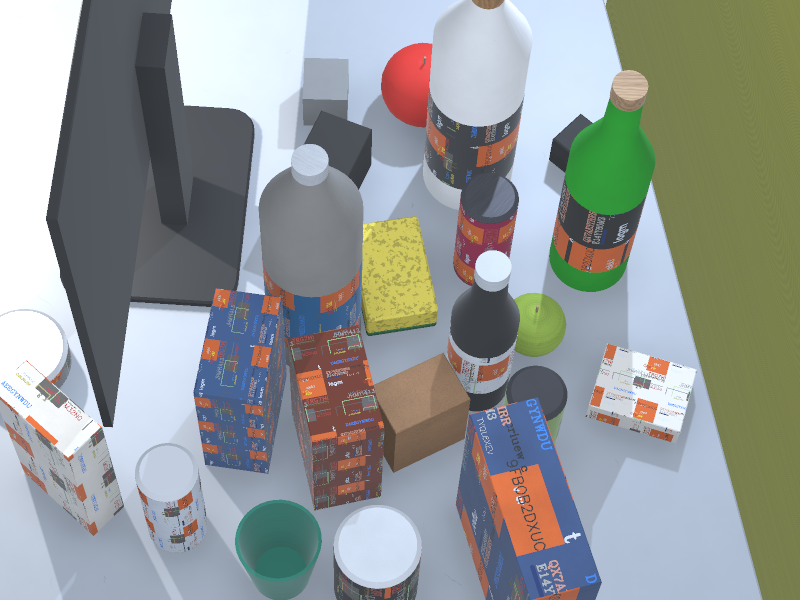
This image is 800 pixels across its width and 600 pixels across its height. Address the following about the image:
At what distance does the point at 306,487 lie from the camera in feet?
5.700

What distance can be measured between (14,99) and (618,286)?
63.1 cm

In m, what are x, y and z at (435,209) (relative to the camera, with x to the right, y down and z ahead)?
(0.035, -0.089, 1.873)

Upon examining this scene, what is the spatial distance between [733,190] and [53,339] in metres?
0.910

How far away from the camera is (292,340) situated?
5.346ft

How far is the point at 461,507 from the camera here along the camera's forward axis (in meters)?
1.704

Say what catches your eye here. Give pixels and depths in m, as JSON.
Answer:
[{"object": "box", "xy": [241, 380], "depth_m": 1.607}, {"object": "block", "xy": [325, 88], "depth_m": 1.876}]

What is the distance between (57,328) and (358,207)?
0.344 meters

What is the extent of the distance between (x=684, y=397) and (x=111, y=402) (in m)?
0.527

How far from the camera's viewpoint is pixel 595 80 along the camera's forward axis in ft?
6.390

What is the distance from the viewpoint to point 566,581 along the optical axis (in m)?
1.489

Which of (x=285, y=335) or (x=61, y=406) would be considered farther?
(x=285, y=335)

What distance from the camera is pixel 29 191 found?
6.134ft

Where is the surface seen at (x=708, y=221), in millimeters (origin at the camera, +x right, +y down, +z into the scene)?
(391, -99, 2422)

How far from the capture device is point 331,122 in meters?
1.836

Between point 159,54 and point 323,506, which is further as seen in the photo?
point 323,506

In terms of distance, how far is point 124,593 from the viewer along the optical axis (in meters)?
1.687

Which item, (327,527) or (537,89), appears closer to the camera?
(327,527)
